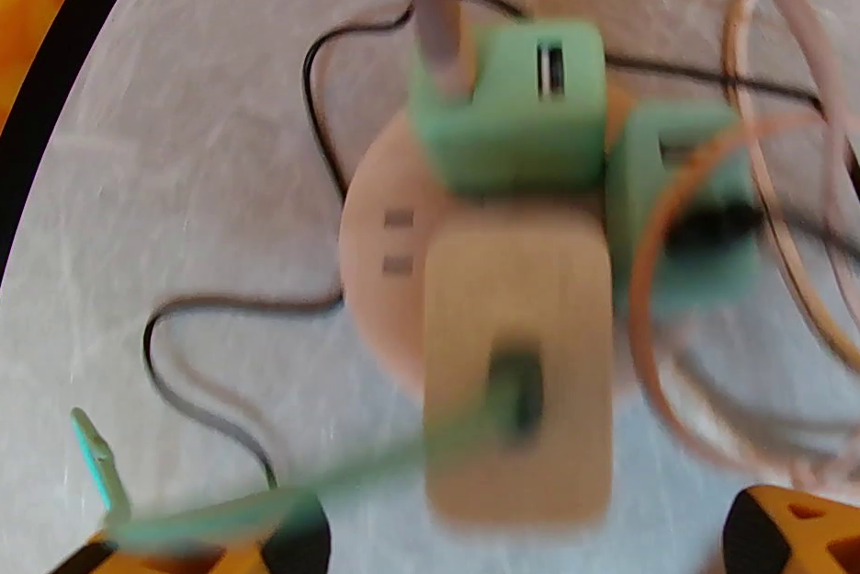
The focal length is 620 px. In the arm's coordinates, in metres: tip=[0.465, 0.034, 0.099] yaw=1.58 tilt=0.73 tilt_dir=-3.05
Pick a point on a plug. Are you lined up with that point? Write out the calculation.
Plug: pixel (517, 368)
Where the gripper would land if lowered vertically: (478, 486)
Error right in the image ~ 0.006 m
Error up in the image ~ 0.020 m
Image right, in the arm's axes = (cos(yaw), sin(yaw)) = (cos(1.58), sin(1.58)) = (-0.009, 1.000)
Image up, in the arm's axes = (-sin(yaw), cos(yaw)) = (-1.000, -0.009)
Move = error right * image right + error up * image up = 0.006 * (-0.009, 1.000) + 0.020 * (-1.000, -0.009) = (-0.020, 0.006) m
Goal = tip + move = (0.465, 0.034) + (-0.020, 0.006) = (0.445, 0.040) m
Length of the move = sqrt((-0.020)**2 + 0.006**2) = 0.021 m
Lined up (within 0.02 m)? 0.021 >= 0.02, so no
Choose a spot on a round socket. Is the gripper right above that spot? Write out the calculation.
Round socket: pixel (370, 266)
Where the gripper would land if lowered vertically: (478, 486)
Error right in the image ~ -0.034 m
Error up in the image ~ 0.047 m
Image right, in the arm's axes = (cos(yaw), sin(yaw)) = (cos(1.58), sin(1.58)) = (-0.009, 1.000)
Image up, in the arm's axes = (-sin(yaw), cos(yaw)) = (-1.000, -0.009)
Move = error right * image right + error up * image up = -0.034 * (-0.009, 1.000) + 0.047 * (-1.000, -0.009) = (-0.047, -0.034) m
Goal = tip + move = (0.465, 0.034) + (-0.047, -0.034) = (0.418, 0.000) m
Length of the move = sqrt((-0.047)**2 + (-0.034)**2) = 0.058 m
Lined up (within 0.02 m)? 0.058 >= 0.02, so no
